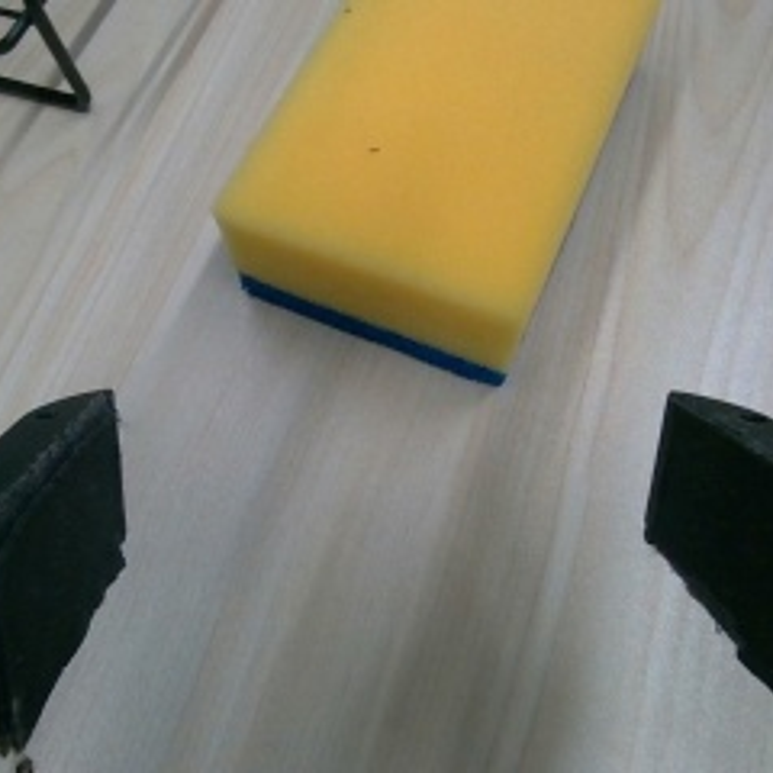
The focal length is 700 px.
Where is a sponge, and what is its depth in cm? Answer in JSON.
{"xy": [404, 191], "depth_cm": 14.5}
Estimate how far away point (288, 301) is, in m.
0.169
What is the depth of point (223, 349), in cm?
17.3
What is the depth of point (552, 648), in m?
0.140
